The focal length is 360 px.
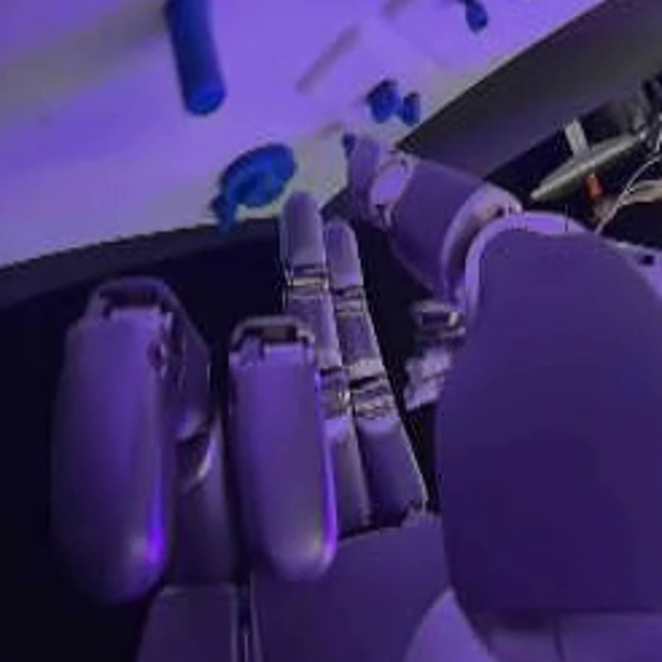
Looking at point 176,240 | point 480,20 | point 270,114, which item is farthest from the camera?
point 176,240

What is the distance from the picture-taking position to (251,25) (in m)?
0.152

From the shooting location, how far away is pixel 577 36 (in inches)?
9.66

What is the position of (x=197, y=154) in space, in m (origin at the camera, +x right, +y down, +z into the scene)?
(-0.093, -0.091, 0.230)

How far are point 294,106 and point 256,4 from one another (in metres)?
0.089

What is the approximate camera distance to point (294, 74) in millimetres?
198

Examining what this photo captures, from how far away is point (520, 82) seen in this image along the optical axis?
1.032ft

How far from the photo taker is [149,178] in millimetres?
226

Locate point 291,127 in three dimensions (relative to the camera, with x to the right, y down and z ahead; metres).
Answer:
(-0.033, -0.117, 0.252)

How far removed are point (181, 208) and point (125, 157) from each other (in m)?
0.091

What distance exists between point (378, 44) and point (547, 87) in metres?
0.300

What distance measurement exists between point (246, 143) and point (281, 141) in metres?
0.030

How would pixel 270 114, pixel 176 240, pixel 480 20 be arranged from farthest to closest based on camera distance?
1. pixel 176 240
2. pixel 270 114
3. pixel 480 20

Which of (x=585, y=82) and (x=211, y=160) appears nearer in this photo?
(x=211, y=160)

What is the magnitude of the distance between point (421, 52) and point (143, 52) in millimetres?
173

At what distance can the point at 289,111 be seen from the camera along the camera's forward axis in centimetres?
23.2

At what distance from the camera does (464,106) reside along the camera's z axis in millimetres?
331

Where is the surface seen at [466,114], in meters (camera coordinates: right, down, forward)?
(0.144, -0.196, 0.355)

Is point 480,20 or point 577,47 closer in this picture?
point 480,20

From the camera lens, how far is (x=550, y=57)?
277 millimetres

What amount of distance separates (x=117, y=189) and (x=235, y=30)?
0.120 meters

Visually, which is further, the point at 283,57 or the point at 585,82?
the point at 585,82

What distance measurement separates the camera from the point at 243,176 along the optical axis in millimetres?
268
